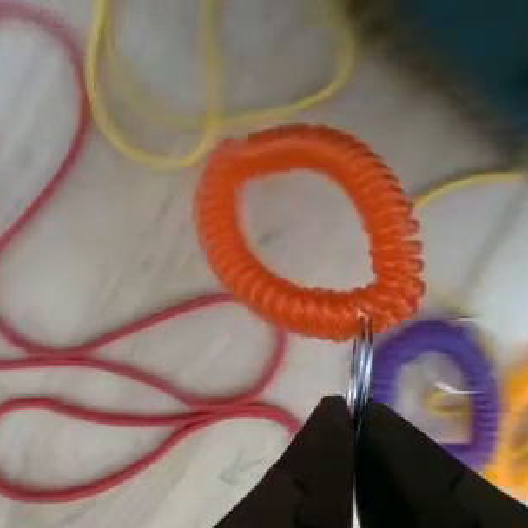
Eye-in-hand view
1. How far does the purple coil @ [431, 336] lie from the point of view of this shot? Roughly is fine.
17 cm
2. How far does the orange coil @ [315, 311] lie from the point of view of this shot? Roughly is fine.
11 cm
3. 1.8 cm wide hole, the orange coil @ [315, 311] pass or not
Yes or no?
no
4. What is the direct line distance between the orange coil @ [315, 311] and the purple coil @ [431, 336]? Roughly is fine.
8 cm
